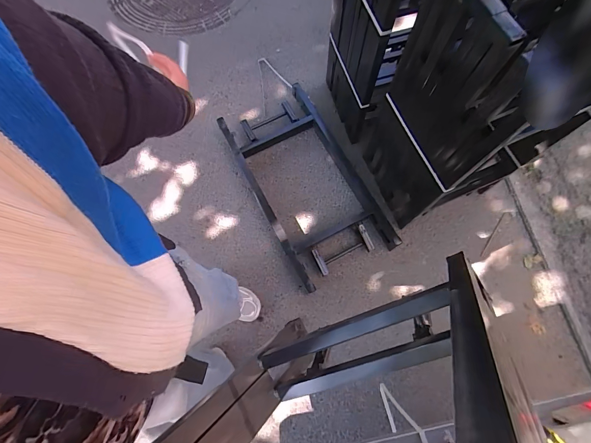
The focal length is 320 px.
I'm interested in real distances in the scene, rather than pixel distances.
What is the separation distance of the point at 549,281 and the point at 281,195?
3.704 feet

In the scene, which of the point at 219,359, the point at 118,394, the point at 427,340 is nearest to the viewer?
the point at 118,394

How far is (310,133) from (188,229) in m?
0.696

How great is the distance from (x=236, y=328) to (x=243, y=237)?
367 mm

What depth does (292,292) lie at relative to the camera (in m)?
1.285

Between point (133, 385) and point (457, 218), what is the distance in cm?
140.2

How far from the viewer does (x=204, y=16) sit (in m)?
1.696

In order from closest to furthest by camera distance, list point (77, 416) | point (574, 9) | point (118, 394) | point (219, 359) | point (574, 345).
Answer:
point (77, 416), point (118, 394), point (574, 9), point (219, 359), point (574, 345)

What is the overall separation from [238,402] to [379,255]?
93.4cm

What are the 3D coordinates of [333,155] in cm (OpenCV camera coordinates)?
(17.8, -30.5, 146.9)

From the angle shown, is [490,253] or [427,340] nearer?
[427,340]

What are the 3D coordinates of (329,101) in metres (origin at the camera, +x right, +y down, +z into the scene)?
(0.164, -0.572, 1.517)

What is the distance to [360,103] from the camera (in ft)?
4.008

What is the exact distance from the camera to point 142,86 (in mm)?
285

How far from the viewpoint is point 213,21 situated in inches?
67.92

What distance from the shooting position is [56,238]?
0.158m

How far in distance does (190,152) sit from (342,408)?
48.59 inches

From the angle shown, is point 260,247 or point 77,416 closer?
point 77,416

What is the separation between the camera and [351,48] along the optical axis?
1169mm

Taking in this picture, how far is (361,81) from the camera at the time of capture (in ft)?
3.832

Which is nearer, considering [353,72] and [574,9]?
[574,9]

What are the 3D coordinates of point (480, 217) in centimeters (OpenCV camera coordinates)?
(79.0, -1.8, 135.7)

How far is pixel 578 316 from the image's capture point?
3.930 ft
